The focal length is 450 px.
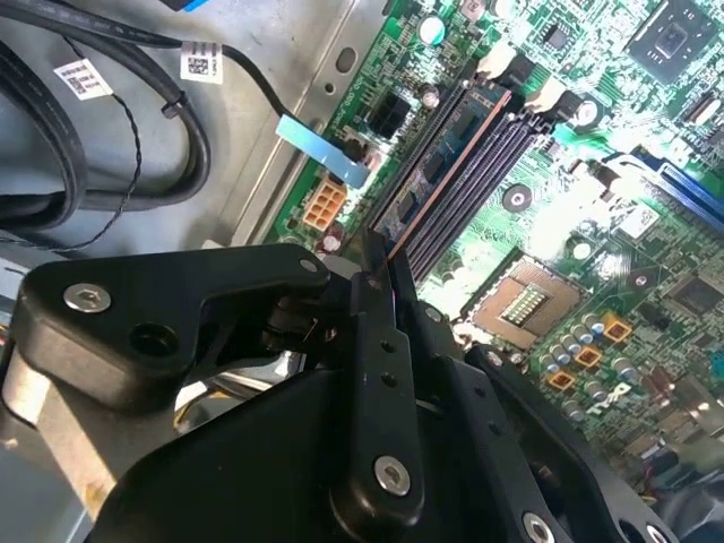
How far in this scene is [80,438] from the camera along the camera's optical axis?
0.204 ft

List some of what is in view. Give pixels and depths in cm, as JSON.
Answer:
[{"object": "ram", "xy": [453, 153], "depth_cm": 16.7}]

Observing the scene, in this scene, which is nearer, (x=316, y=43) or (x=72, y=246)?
(x=316, y=43)

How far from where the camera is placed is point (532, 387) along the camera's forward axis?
0.112m

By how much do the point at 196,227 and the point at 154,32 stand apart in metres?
0.079

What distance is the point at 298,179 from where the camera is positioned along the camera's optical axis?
177 millimetres

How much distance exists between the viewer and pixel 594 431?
253 millimetres

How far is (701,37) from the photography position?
15.3cm

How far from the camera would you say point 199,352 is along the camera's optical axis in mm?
90

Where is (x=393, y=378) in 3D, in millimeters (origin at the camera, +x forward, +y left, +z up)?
(84, -6, -20)

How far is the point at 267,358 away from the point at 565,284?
15.0cm

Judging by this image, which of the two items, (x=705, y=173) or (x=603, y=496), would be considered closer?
(x=603, y=496)

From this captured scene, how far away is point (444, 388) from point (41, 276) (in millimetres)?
74

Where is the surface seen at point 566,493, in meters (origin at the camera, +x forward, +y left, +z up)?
(0.087, -0.040, -0.044)

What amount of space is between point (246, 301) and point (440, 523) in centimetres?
5.5

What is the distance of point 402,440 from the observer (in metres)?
0.069

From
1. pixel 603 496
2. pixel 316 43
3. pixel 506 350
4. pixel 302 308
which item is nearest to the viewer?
pixel 603 496

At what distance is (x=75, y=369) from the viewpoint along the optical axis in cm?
6.4
